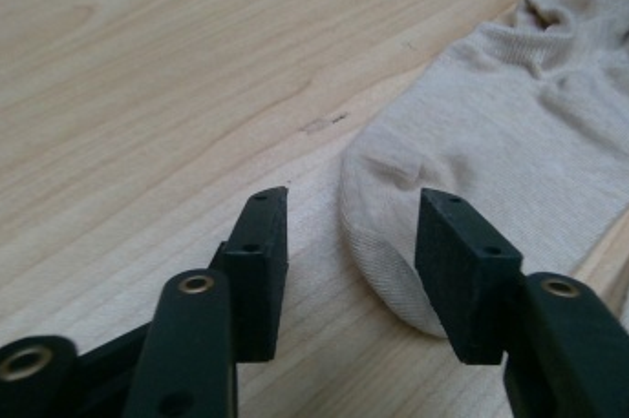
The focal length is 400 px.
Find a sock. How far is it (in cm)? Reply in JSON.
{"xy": [529, 126], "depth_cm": 14.6}
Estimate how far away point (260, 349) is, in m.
0.077
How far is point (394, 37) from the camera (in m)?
0.169
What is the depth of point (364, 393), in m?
0.100
